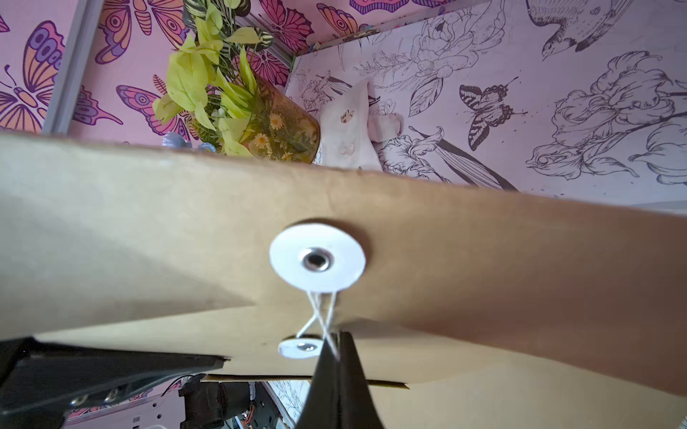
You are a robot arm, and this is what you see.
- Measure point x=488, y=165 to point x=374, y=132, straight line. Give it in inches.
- 7.5 in
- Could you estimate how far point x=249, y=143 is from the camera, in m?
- 0.445 m
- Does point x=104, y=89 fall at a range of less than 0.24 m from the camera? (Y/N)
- N
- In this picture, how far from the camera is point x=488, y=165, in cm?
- 30.8 cm
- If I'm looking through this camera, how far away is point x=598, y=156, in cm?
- 24.3 cm
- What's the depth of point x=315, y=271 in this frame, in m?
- 0.063 m
